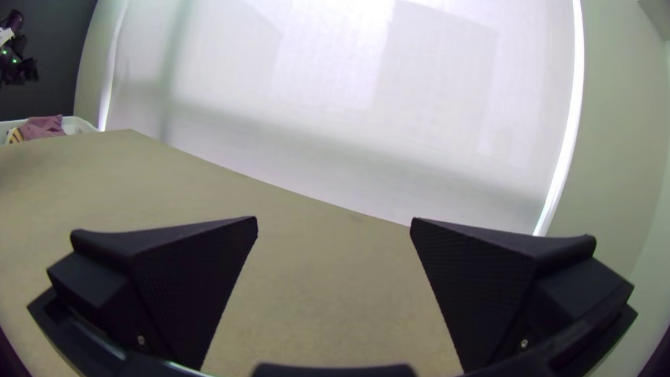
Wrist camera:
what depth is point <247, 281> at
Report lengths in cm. Roughly 27.0cm.
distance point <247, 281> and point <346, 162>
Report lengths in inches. About 17.3in.
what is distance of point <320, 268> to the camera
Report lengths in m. Somewhere near 0.336m.
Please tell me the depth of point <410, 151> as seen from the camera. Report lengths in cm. 60.9cm from the camera.
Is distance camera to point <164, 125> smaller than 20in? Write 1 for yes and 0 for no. 0
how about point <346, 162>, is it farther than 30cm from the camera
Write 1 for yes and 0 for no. 1
